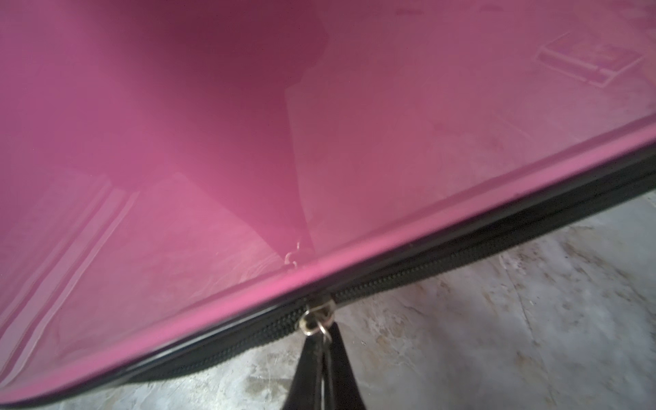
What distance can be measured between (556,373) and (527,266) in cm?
6.7

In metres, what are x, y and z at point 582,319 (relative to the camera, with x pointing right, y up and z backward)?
(0.187, -0.078, -0.166)

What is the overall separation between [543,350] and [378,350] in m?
0.114

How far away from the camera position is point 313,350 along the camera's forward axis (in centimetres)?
7.7

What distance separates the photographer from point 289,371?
169 mm

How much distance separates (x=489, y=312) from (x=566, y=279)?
0.067 meters

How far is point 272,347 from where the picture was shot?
6.97 inches

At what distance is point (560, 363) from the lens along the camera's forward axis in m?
0.156

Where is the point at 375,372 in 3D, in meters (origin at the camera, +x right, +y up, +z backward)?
(0.037, -0.112, -0.164)

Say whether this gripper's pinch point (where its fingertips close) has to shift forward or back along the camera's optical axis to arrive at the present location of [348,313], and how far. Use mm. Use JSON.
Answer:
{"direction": "forward", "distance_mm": 87}

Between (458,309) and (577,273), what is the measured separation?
9.7cm

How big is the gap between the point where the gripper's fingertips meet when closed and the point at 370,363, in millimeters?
98

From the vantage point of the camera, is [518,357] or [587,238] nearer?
[518,357]

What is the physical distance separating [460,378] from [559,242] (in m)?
0.134

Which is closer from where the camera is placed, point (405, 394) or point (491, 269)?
point (405, 394)

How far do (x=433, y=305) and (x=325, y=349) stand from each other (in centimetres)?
13.6

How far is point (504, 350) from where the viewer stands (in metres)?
0.162

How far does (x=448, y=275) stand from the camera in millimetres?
187

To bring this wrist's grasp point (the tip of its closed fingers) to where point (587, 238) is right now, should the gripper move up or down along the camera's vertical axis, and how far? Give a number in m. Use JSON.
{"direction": "up", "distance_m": 0.024}

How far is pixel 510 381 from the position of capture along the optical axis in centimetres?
15.5

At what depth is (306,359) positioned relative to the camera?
2.89 inches

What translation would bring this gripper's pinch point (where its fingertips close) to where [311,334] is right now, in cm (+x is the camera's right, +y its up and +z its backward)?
(-0.5, 0.5, 0.8)

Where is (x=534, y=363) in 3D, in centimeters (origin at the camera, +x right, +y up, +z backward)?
(14.5, -10.2, -15.8)

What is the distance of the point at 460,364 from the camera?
16.1 cm
